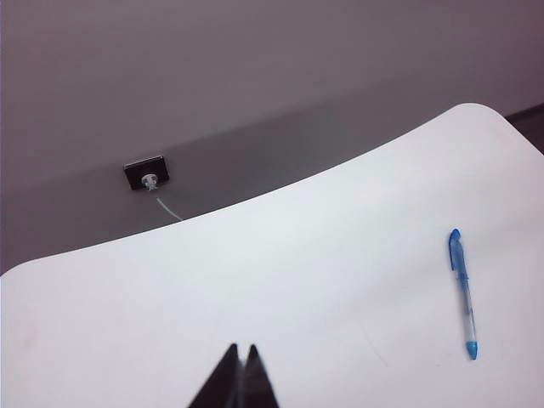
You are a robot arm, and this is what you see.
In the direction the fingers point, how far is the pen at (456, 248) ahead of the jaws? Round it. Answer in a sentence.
To be level with the pen at (456, 248), the gripper must still advance 12 inches.
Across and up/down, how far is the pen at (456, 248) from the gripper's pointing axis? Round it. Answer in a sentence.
In the gripper's own frame, pointing the fingers straight at the pen at (456, 248) calls for a shift of 9 inches to the right and 7 inches down.
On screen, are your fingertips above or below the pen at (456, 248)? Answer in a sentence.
In the image, the fingertips are below the pen at (456, 248).
